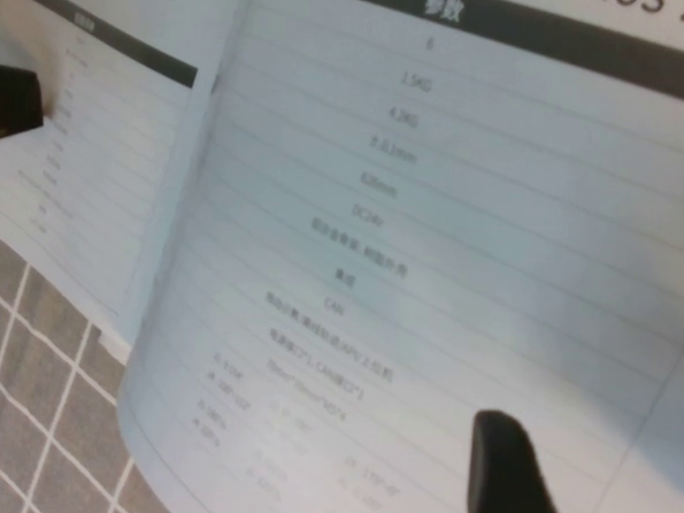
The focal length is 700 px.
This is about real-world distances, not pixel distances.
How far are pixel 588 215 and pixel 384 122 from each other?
5.8cm

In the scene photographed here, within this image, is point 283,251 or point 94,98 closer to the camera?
point 283,251

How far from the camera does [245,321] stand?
0.215m

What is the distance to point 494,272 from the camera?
0.172 meters

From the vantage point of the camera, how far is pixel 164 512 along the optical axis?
29.4cm

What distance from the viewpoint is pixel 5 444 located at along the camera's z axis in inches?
13.71

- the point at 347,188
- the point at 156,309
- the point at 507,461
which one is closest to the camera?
the point at 507,461

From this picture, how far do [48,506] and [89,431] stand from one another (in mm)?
51

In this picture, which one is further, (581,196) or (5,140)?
(5,140)

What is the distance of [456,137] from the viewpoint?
6.95 inches

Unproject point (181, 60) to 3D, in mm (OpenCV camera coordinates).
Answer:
(-61, -74, 267)

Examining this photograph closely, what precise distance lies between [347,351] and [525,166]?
70mm

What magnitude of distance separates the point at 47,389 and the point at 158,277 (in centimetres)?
11.5

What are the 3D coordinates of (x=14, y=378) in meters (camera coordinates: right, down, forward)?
(-0.160, 0.060, 0.342)

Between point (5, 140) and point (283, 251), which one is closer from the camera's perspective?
point (283, 251)

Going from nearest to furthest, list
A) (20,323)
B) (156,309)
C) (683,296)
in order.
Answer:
(683,296) → (156,309) → (20,323)

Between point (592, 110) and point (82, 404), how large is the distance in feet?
0.841

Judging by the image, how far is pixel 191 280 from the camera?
0.231 meters

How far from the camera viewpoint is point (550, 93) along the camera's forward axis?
0.164 metres

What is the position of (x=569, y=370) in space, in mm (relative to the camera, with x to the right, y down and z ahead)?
(54, 27, 164)

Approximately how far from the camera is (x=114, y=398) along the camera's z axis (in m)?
0.307

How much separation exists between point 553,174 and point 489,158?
1.6 centimetres

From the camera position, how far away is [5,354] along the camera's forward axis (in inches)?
13.57
